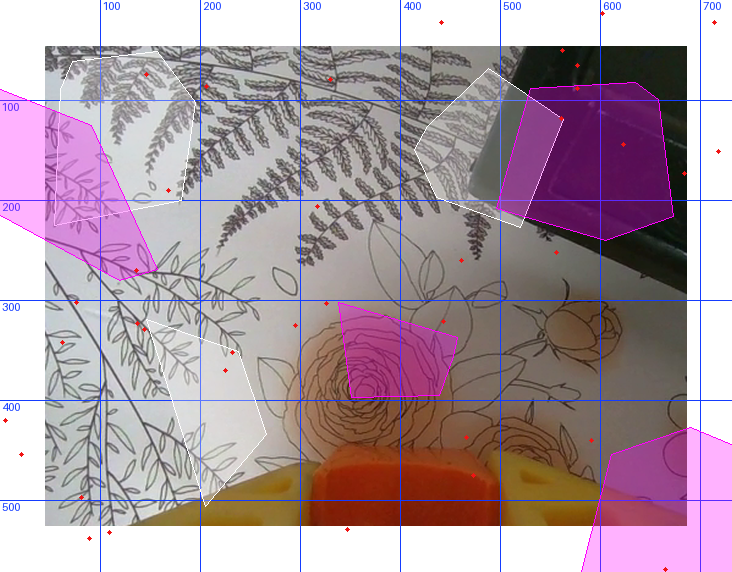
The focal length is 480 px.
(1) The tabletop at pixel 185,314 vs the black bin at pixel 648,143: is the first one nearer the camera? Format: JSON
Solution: {"result": false}
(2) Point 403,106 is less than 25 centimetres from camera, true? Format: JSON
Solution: {"result": true}
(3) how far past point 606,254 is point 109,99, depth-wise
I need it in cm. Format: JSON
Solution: {"result_cm": 4.5}
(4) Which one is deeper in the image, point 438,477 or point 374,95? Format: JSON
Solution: {"result": "point 374,95"}
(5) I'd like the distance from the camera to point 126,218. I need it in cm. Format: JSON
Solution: {"result_cm": 13.3}
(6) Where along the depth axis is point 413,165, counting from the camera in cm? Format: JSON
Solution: {"result_cm": 13.0}
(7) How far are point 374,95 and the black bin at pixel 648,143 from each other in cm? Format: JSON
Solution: {"result_cm": 7.6}
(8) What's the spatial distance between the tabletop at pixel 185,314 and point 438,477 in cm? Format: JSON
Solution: {"result_cm": 7.9}
